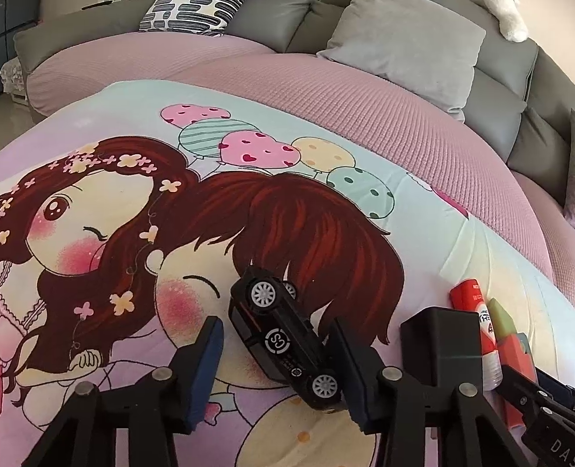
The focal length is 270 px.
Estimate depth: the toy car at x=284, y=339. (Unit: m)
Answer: 0.097
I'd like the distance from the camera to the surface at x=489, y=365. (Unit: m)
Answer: 0.113
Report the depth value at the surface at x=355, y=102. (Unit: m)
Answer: 0.381
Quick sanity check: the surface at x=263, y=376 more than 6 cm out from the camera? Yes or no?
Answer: yes
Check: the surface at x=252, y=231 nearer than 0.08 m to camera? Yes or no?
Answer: no
